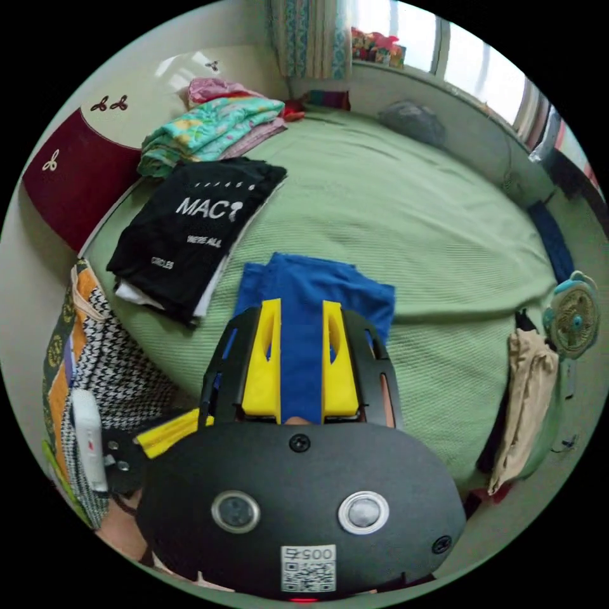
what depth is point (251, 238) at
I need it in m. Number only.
0.299
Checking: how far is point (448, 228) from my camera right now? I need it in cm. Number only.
31.9
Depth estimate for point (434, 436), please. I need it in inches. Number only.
7.5
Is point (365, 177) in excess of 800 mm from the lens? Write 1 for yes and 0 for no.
0
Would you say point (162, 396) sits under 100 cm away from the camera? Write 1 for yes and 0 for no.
1
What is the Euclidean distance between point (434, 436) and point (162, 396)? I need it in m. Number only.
0.885
